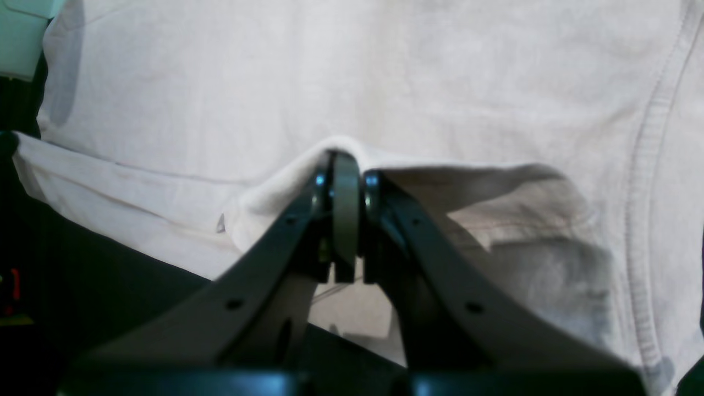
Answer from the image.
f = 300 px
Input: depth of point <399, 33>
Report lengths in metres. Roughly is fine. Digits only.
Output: 0.19
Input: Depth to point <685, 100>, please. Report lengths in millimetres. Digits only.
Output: 125
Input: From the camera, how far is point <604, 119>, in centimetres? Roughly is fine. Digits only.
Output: 14
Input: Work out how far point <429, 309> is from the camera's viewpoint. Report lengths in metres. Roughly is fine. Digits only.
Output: 0.07
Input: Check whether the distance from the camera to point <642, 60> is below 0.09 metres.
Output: no
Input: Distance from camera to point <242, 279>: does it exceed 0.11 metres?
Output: no
